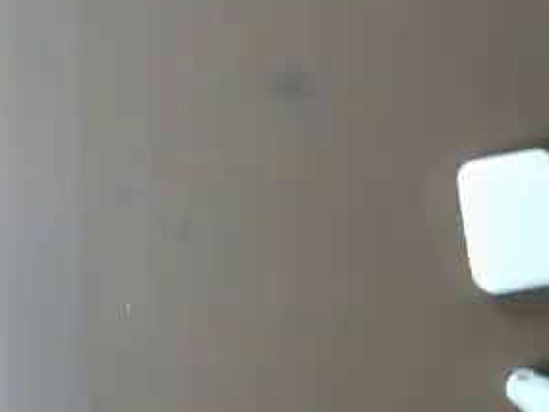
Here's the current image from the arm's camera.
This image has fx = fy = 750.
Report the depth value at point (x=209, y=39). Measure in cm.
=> 62.0 cm
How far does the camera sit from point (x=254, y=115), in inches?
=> 24.5 in
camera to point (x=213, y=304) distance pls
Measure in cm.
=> 62.3 cm
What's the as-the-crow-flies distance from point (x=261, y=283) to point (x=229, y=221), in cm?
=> 5.9 cm
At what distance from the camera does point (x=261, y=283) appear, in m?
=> 0.625 m
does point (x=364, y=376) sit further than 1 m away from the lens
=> No
